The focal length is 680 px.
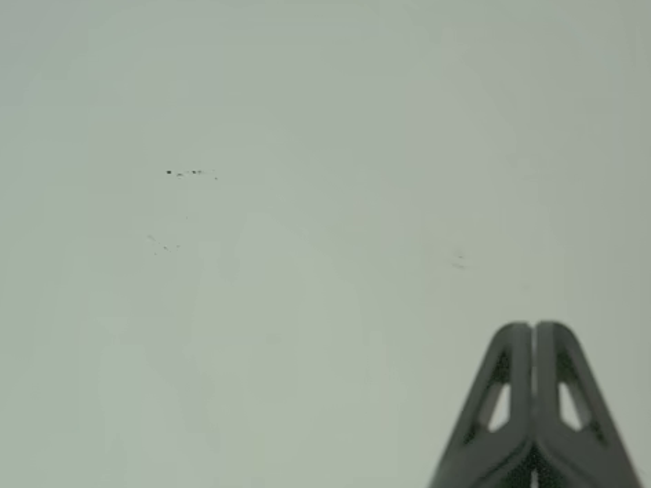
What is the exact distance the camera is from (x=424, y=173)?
0.627 m

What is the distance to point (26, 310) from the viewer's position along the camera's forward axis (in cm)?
87.0

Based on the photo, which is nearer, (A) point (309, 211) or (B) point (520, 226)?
(B) point (520, 226)

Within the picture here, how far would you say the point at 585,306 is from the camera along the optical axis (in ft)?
2.099

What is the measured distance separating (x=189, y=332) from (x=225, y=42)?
33.5 cm

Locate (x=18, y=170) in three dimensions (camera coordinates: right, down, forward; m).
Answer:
(-0.288, -0.069, 0.769)

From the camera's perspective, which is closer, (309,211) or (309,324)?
(309,211)

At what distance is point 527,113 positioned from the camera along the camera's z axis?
56.6 cm

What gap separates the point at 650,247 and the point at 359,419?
1.336 feet

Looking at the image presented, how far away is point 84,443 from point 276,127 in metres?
0.550

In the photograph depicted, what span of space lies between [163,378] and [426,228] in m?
0.393

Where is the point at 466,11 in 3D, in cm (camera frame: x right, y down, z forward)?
(11.1, -18.5, 54.3)

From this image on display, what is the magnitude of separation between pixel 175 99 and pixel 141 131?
0.170 feet

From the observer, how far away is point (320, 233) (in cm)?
69.8

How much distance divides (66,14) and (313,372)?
0.413 meters

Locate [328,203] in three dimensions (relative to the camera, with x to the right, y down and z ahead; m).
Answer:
(0.005, -0.039, 0.676)

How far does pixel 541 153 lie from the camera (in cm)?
57.9

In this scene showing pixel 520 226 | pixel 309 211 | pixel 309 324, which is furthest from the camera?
pixel 309 324

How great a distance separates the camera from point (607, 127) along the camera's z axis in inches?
21.53

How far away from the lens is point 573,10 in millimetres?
513

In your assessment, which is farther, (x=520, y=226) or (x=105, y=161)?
(x=105, y=161)

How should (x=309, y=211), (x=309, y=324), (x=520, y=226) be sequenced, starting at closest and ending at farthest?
1. (x=520, y=226)
2. (x=309, y=211)
3. (x=309, y=324)

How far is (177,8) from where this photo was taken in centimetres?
62.9
